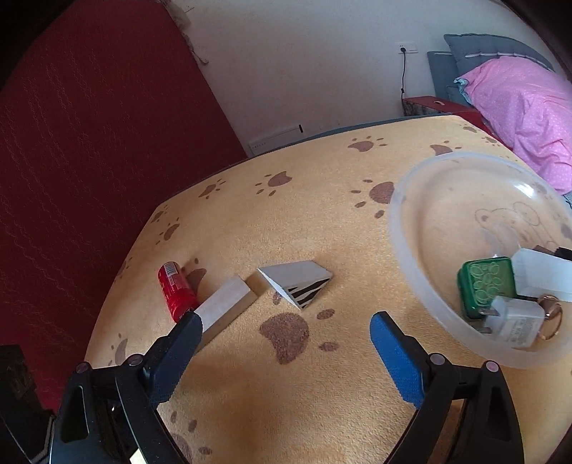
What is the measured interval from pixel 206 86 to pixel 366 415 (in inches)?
65.21

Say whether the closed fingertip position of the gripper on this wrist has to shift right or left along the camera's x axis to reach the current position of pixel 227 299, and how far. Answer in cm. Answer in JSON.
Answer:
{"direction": "left", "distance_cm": 5.4}

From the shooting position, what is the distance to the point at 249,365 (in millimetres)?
156

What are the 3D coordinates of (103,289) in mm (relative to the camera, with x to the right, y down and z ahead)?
(-378, 78, 332)

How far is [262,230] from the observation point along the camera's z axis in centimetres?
25.9

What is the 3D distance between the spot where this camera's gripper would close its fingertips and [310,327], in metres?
0.041

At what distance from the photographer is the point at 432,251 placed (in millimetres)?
158

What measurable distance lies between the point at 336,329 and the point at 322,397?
51 millimetres

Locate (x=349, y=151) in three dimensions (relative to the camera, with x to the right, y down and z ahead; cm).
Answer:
(9.6, -15.7, 31.0)

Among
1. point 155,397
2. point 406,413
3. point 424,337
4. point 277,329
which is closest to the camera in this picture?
point 155,397

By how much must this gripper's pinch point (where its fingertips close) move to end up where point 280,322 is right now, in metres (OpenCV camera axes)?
(-0.006, 0.021, 0.042)

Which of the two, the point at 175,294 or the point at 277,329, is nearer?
the point at 277,329

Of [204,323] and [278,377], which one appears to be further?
[204,323]

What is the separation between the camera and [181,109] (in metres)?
0.771

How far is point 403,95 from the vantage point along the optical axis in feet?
3.572

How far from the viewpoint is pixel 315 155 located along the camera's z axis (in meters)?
0.337

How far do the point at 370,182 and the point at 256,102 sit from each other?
141.6cm

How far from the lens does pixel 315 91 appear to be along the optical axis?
1184mm

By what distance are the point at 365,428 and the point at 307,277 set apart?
118 millimetres

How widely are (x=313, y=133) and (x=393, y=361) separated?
1.609 meters

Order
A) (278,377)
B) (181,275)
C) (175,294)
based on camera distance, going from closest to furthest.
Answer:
(278,377) → (175,294) → (181,275)

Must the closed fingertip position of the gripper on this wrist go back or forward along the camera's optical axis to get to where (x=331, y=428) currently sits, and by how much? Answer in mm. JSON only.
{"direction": "back", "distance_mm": 24}

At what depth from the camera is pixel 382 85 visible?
1.082 metres

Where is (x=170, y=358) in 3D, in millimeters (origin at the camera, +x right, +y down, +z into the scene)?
(-48, 44, 74)

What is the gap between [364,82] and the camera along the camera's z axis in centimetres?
108.9

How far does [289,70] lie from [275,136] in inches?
20.17
